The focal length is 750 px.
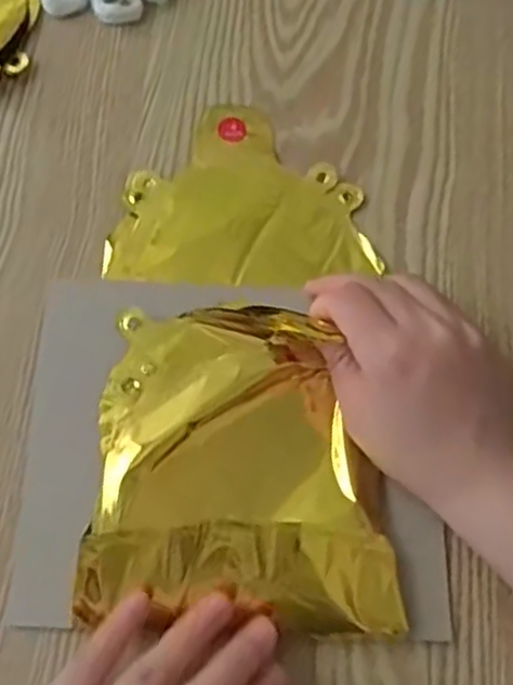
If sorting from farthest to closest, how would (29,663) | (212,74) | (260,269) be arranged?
(212,74) → (260,269) → (29,663)

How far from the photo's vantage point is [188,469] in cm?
32.7

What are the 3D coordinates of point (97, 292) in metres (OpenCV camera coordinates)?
(-0.079, -0.025, 0.373)

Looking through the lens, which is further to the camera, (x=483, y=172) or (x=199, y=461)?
(x=483, y=172)

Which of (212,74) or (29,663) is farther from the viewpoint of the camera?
(212,74)

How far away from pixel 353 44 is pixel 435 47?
0.047 metres

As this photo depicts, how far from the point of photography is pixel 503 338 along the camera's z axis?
381 mm

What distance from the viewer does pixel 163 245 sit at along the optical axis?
0.386 m

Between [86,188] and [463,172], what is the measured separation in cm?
20.3

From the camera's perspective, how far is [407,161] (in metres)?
0.412

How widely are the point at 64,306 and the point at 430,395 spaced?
0.181m

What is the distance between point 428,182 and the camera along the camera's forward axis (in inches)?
16.06

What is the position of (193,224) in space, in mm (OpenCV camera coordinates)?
(-33, -61, 391)

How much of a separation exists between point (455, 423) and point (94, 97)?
0.865 ft

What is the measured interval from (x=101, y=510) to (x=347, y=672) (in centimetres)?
12.8

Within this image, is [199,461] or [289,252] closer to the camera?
[199,461]

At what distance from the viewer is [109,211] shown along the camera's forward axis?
393 millimetres

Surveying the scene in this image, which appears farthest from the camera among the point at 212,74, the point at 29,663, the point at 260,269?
the point at 212,74

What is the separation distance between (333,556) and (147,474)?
0.087 m

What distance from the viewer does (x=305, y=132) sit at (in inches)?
16.30

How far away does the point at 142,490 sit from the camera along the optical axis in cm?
32.4

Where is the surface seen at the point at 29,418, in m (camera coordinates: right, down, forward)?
(-0.108, 0.036, 0.356)

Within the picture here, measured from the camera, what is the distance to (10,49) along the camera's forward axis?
16.61 inches
